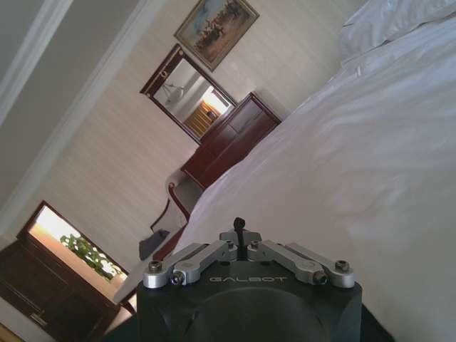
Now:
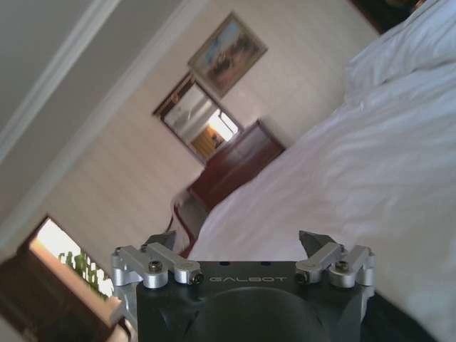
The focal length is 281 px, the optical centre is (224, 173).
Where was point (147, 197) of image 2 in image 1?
[143, 179]
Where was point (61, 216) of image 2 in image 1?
[57, 203]
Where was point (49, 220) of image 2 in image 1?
[46, 207]
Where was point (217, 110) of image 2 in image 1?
[210, 84]
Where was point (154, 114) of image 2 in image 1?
[143, 92]
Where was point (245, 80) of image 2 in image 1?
[236, 51]
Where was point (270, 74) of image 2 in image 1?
[262, 42]
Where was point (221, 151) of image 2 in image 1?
[214, 127]
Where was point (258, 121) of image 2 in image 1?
[251, 94]
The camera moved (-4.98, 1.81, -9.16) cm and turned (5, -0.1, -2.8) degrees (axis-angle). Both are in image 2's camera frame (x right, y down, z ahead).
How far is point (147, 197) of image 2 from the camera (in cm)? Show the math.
Match in image 1: (143, 179)
Lens distortion: small
Without the rotation = (143, 179) rotated by (-5, 0.1, 2.8) degrees = (142, 200)
Shift in x = 142 - 147 = -5 px, too small to triangulate
Estimated depth: about 388.9 cm
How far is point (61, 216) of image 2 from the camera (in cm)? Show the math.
Match in image 1: (57, 203)
Lens distortion: small
Without the rotation = (57, 203) rotated by (-5, 0.1, 2.8) degrees = (54, 220)
Shift in x = 54 - 61 = -7 px, too small to triangulate
Estimated depth: about 417.9 cm
